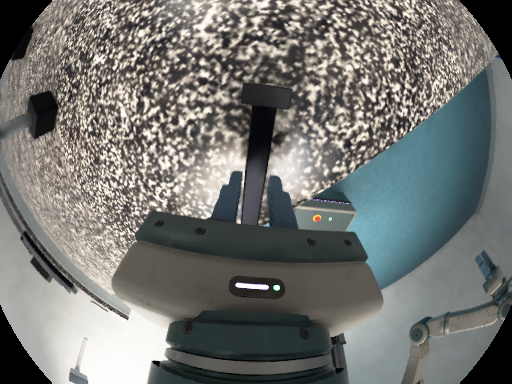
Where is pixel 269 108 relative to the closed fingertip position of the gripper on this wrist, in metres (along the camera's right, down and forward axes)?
(0.013, -0.068, -0.020)

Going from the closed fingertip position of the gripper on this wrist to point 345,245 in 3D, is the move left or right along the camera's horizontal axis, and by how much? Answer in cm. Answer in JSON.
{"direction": "right", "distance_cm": 4.4}

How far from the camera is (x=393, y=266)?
70.27 inches

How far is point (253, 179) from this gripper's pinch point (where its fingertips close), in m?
0.02

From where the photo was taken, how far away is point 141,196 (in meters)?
0.22

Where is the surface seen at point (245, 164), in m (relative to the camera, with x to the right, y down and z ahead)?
(-0.012, -0.031, 0.191)

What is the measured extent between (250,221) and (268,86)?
0.16 meters

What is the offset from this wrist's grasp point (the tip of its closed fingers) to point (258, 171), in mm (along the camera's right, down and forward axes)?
(3, -12, 15)

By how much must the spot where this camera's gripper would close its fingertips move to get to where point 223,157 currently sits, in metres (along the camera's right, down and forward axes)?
(-0.036, -0.029, 0.023)

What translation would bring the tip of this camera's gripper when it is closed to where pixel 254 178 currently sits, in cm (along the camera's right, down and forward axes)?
(-0.1, -0.5, 2.0)

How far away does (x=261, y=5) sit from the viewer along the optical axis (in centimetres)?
9.4

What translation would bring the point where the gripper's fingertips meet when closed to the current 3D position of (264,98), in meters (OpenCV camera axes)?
(0.008, -0.070, -0.035)

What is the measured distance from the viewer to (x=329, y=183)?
7.96 inches

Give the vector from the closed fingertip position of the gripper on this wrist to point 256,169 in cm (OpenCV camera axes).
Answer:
(0.1, -1.4, 1.4)

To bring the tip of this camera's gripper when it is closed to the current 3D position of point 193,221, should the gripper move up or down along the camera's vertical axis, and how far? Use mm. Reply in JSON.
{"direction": "down", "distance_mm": 23}

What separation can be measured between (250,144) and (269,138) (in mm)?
20

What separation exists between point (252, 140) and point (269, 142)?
0.056 ft

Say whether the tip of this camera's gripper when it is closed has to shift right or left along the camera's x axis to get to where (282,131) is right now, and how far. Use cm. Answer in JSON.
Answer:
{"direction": "right", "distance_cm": 2.9}

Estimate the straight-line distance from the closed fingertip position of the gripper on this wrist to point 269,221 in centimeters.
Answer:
5.3

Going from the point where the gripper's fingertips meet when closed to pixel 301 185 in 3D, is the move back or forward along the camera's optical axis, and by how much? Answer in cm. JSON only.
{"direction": "forward", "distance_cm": 4.0}
